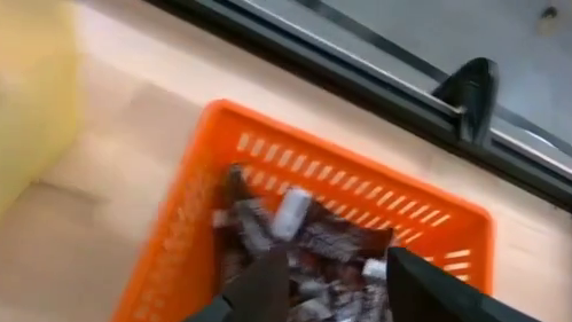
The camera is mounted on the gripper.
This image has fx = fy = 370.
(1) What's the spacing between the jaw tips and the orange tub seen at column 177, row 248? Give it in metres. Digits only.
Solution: 0.085
